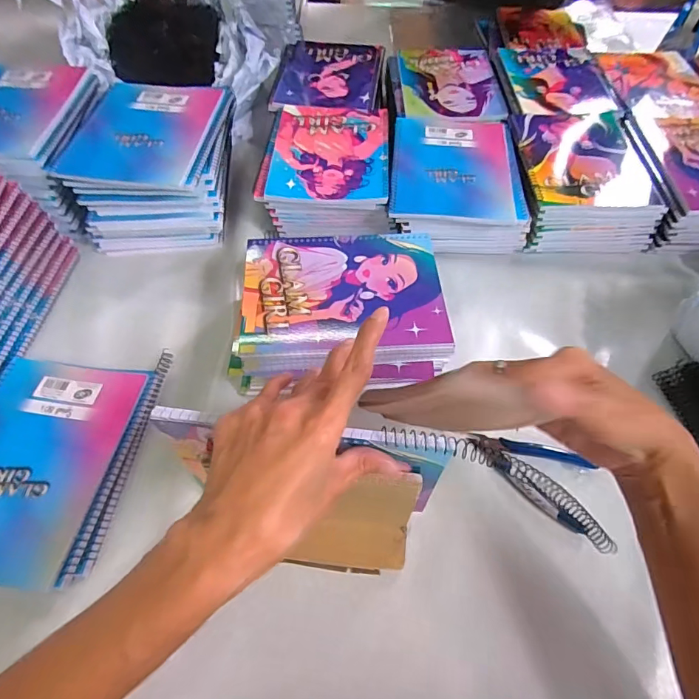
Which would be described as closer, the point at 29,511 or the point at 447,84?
the point at 29,511

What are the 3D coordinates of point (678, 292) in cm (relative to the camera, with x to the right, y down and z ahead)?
(40.4, -7.0, 55.2)

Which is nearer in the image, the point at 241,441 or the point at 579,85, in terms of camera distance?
the point at 241,441

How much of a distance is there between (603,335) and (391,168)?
0.325 meters

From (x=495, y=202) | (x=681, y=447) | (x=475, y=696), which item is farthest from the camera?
(x=495, y=202)

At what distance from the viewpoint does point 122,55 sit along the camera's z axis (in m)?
0.699

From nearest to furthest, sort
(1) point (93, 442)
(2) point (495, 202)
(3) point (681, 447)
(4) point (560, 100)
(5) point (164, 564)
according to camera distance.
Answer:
(5) point (164, 564) → (3) point (681, 447) → (1) point (93, 442) → (2) point (495, 202) → (4) point (560, 100)

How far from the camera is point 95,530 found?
387mm

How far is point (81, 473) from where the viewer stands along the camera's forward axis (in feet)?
1.319

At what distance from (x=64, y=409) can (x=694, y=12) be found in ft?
4.035

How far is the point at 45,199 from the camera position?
1.791 feet

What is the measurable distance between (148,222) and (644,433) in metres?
0.560

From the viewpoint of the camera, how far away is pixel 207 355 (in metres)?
0.502

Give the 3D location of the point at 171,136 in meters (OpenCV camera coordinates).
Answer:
(-0.215, -0.258, 0.544)

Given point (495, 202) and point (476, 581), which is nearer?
point (476, 581)

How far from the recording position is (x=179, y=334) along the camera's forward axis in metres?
0.521

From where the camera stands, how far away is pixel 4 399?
442 mm

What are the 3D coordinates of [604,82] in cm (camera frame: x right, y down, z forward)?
(39.6, -41.4, 69.7)

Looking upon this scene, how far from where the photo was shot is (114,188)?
52.7cm

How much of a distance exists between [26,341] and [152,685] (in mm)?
378

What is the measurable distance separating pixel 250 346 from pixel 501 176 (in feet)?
1.256

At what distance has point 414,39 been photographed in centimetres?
112.8

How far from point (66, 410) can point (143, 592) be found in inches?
11.06
